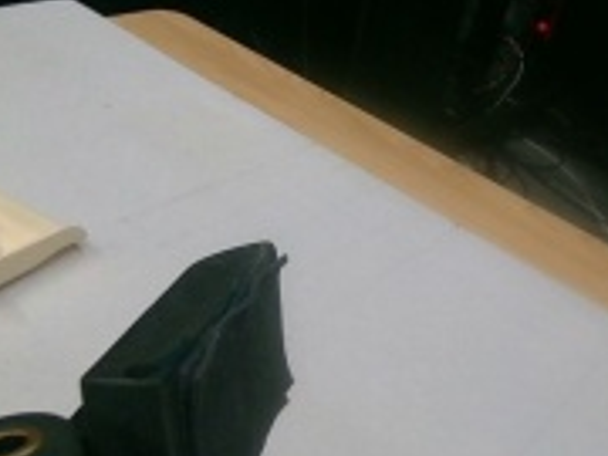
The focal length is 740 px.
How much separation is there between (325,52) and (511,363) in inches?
50.59

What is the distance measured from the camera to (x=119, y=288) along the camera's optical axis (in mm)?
372

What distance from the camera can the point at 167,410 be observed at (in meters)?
0.071

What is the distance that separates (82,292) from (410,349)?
0.511ft

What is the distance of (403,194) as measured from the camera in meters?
0.475

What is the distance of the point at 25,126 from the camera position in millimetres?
481

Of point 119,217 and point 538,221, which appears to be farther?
point 538,221

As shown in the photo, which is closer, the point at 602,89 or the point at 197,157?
the point at 197,157

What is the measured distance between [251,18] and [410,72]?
351 mm

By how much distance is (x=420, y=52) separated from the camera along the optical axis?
159.0 cm

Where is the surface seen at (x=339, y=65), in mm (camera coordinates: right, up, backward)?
(80, 337, -1568)

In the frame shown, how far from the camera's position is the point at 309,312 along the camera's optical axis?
372mm

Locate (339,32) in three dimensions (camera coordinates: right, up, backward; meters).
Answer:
(0.078, 0.397, -1.529)

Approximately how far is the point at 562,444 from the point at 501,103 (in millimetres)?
1725

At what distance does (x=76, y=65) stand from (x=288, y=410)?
0.338 meters

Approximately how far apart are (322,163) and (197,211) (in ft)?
0.326

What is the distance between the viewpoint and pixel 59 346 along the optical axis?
13.34 inches

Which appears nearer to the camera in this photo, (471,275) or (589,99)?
(471,275)

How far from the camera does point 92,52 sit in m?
0.578

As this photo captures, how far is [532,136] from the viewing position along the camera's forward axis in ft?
6.624

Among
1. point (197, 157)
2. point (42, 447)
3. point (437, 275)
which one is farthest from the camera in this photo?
point (197, 157)

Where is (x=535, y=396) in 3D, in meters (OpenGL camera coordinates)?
(0.111, -0.081, -0.337)

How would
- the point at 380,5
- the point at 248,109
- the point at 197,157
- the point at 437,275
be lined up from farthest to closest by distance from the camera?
the point at 380,5
the point at 248,109
the point at 197,157
the point at 437,275
